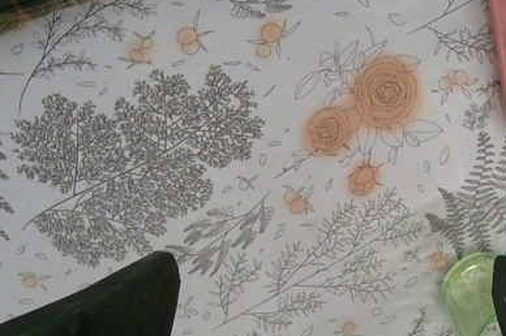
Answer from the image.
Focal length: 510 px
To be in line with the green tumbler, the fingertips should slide 8.4 cm to the right.
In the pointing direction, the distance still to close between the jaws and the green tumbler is 6.6 cm.
